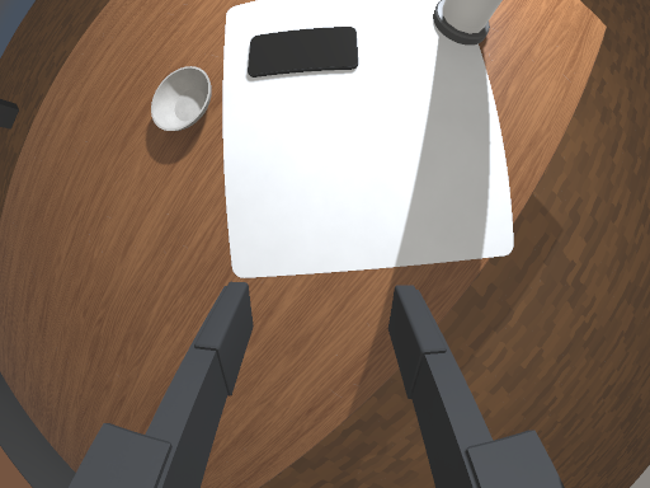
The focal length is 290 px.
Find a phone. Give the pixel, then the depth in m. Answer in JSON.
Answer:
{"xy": [304, 51], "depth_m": 0.354}

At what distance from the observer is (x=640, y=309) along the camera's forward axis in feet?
3.49

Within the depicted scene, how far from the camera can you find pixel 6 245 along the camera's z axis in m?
0.46

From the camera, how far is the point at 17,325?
0.47 m

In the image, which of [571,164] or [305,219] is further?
[571,164]

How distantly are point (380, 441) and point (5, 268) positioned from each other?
5.587 feet

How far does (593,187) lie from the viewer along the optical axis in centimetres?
107.4

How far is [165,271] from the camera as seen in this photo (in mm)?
402

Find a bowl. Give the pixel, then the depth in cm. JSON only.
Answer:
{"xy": [180, 99], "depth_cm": 38.0}

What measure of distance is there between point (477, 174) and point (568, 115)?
8.69 inches

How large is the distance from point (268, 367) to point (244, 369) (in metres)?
0.04

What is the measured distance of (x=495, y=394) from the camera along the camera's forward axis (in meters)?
1.19

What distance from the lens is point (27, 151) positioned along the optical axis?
0.43m

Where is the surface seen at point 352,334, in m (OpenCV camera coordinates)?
(0.037, 0.122, 0.381)

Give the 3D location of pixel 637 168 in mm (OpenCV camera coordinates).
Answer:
(1918, -463, 1018)

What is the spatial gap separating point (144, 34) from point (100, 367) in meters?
0.66

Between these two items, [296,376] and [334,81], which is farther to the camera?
[296,376]

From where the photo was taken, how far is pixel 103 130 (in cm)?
40.1
